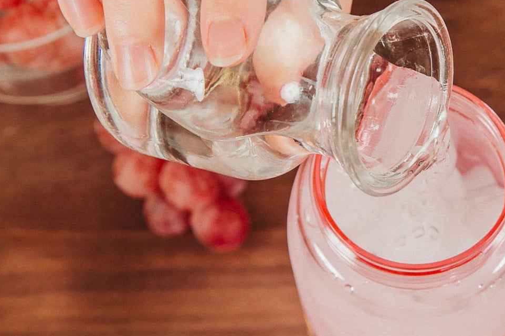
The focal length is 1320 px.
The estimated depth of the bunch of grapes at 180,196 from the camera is 49.6 cm.
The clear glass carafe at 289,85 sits 38.0 cm from the camera.
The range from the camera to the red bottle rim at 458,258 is 39.2 cm.
